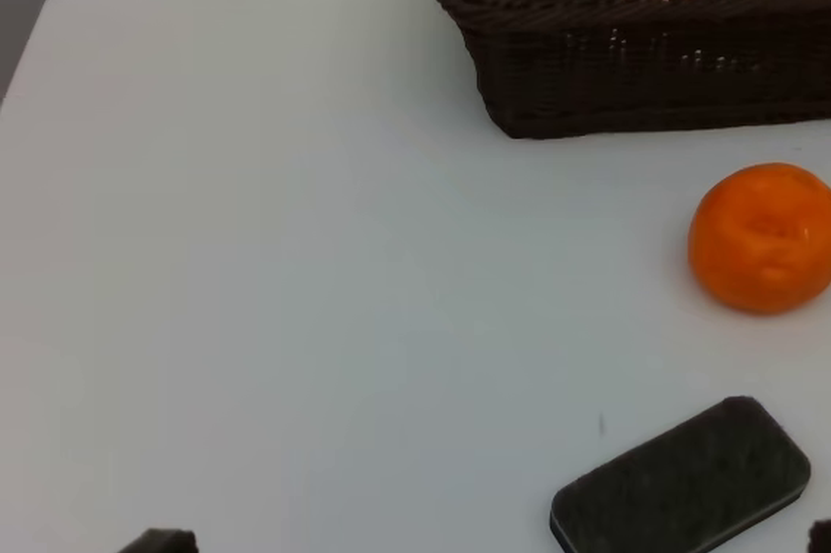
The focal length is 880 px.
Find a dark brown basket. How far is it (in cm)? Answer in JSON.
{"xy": [577, 57], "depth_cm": 46.4}
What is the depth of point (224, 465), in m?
0.405
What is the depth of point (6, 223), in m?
0.487
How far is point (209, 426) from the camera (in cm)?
41.6
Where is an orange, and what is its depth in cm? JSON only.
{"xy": [768, 233], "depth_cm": 42.2}
